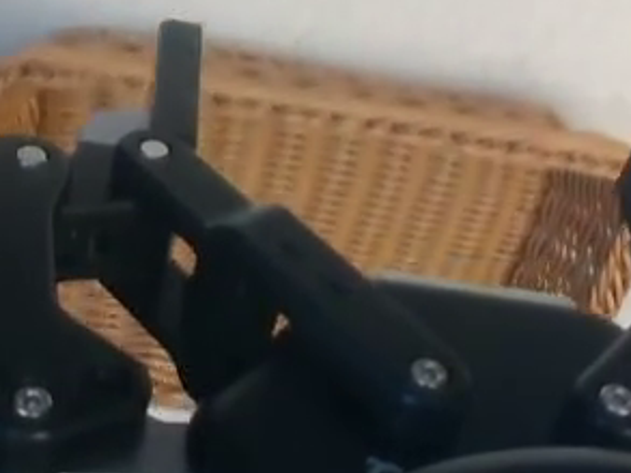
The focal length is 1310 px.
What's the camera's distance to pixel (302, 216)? 62.1 cm
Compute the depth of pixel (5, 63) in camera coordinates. 49.7 cm
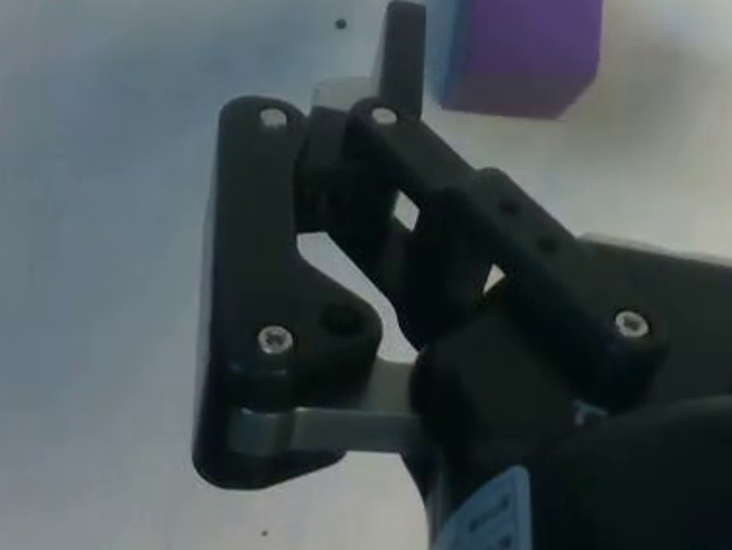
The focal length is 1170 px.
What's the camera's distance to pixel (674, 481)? 11.0 cm
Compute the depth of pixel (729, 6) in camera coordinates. 27.2 cm
